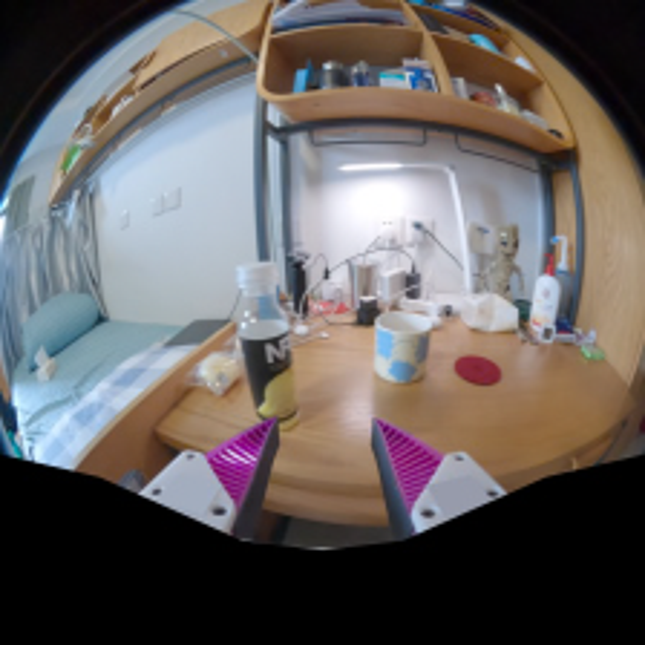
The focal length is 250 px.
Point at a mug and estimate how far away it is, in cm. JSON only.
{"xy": [404, 349], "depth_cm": 35.3}
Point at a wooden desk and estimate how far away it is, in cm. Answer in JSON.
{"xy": [490, 421], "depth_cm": 26.7}
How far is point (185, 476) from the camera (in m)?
0.068
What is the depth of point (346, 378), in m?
0.400
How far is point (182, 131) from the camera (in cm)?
63.7
